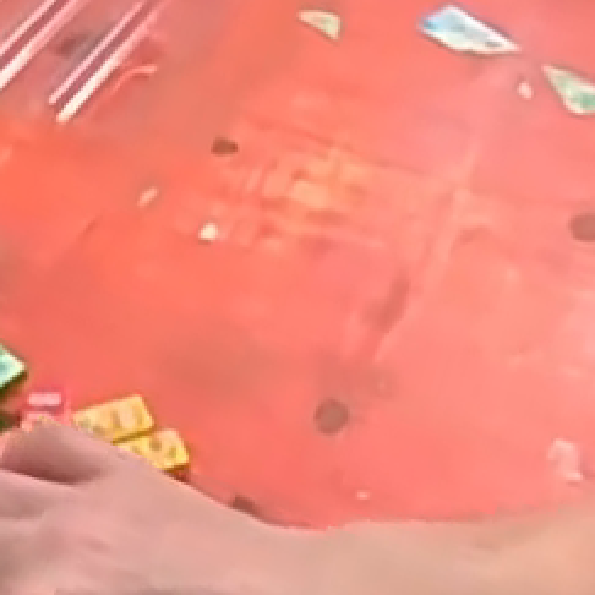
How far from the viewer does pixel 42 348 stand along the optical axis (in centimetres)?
55.1

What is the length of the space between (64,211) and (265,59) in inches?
5.03

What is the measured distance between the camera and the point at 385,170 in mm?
623

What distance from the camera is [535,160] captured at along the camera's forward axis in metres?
0.63

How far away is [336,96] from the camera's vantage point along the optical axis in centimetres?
65.6

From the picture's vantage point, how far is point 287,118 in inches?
25.56

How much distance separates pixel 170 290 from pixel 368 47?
0.17 meters

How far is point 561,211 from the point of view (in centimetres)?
60.8

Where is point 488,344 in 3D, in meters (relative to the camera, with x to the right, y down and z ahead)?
(0.072, 0.017, 0.565)

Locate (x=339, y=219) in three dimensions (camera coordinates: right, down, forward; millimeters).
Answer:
(17, -32, 606)

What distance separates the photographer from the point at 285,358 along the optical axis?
0.55 m

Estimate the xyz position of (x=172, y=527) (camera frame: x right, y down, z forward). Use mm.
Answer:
(-33, 60, 397)

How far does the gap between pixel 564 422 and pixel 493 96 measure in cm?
18.0

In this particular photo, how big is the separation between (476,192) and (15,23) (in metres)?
0.24

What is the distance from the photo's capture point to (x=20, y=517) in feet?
1.33

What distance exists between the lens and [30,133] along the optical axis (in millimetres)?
639

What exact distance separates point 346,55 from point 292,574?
13.47 inches

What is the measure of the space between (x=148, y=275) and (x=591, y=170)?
0.618ft
